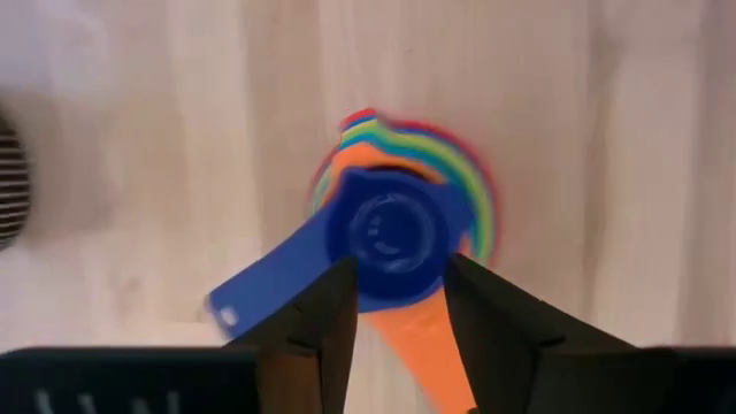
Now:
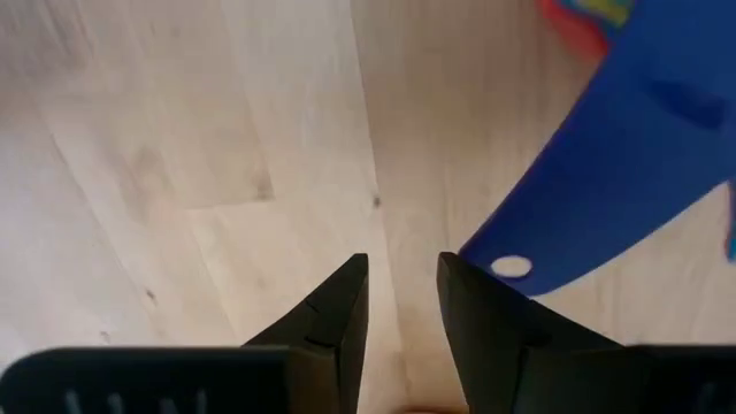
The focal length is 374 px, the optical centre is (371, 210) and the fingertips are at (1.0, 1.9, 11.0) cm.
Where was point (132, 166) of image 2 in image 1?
[123, 289]
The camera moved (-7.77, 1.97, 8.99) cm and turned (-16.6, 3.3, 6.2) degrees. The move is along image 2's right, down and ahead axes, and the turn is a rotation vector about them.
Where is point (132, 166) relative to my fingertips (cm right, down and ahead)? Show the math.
Same point in image 1: (123, 289)
Lens distortion: too large to triangulate
Depth by eye ≈ 16.5 cm
Right of the camera ≈ -10.7 cm
Down from the camera ≈ -2.0 cm
Offset = (right, down, depth) - fingertips = (-10.7, -2.0, 16.5) - (1.0, 1.9, 11.0) = (-11.7, -3.9, 5.5) cm
Between the fingers? no
